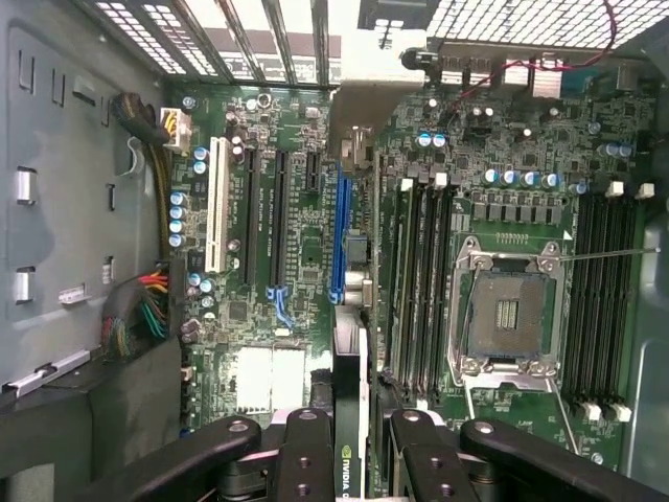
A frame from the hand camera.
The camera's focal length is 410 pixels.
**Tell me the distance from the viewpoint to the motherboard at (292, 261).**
It's 27.8 cm away.

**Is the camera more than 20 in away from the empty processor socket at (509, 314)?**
no

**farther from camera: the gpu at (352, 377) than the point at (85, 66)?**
no

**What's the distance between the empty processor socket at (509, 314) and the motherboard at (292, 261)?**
roughly 15.2 cm

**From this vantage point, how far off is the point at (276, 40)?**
Roughly 20.6 cm.

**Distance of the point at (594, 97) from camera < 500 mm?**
yes

